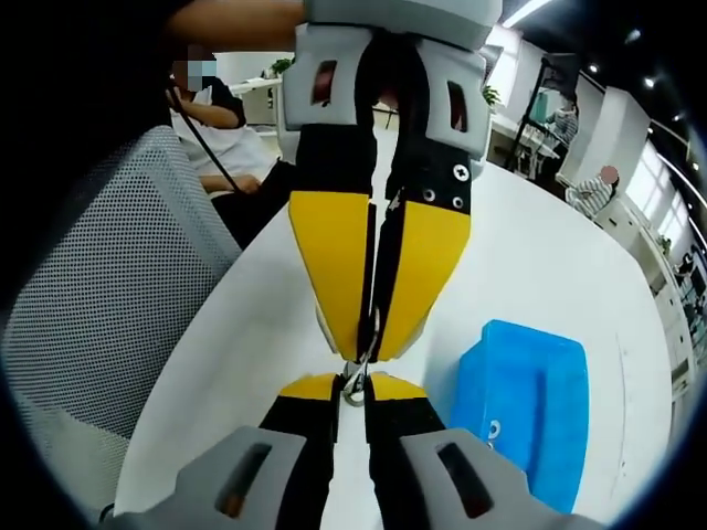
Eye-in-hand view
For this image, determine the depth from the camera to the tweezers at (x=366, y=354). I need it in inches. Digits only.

2.6

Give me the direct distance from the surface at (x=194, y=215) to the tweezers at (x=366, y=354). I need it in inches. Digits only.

8.0

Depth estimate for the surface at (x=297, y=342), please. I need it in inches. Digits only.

6.7

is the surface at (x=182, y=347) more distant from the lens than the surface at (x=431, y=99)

Yes

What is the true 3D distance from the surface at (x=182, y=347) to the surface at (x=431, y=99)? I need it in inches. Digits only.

9.0

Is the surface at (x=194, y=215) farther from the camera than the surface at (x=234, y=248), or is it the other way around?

surface at (x=234, y=248)

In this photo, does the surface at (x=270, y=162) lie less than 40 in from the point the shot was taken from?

Yes

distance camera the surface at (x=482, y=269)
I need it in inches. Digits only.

9.5

